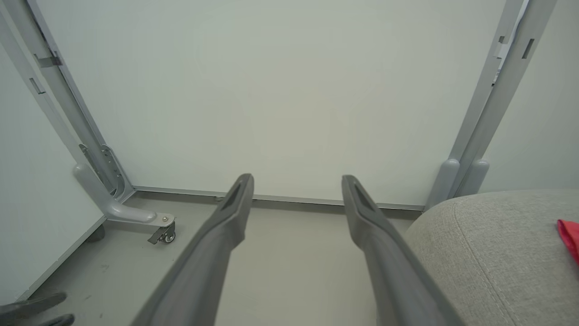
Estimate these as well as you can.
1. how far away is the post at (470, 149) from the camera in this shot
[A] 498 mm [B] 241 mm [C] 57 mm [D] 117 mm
[A]
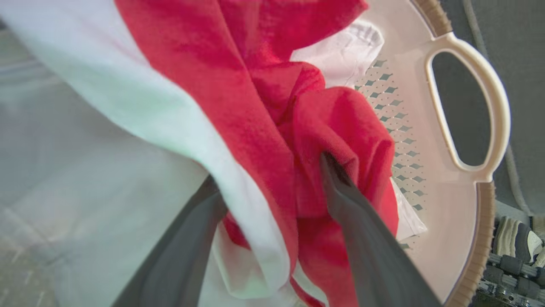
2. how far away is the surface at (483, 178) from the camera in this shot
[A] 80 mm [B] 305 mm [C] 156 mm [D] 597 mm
[C]
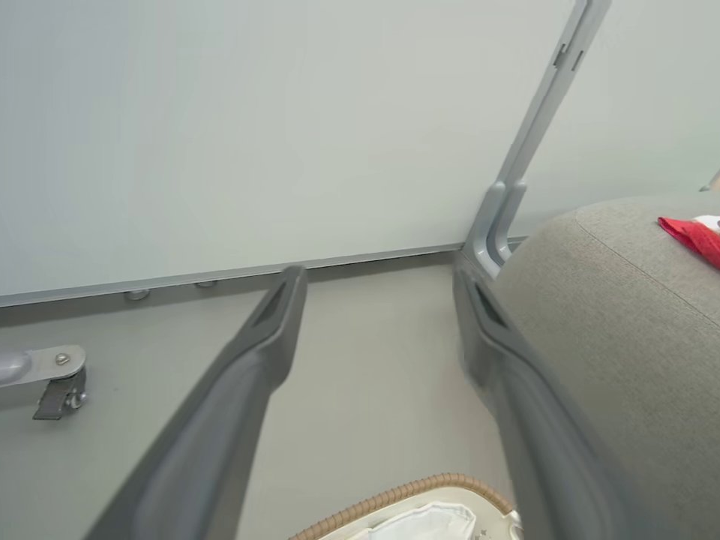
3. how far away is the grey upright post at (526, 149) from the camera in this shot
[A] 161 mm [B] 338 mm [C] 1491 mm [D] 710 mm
[D]
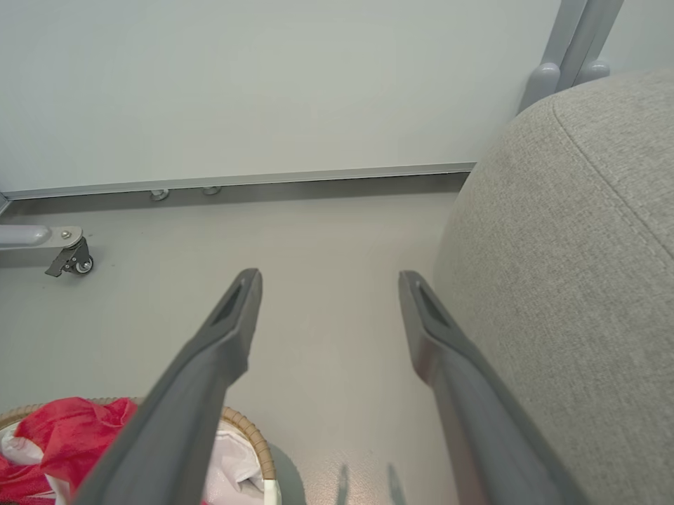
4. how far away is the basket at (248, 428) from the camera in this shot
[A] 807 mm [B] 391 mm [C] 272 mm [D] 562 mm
[C]
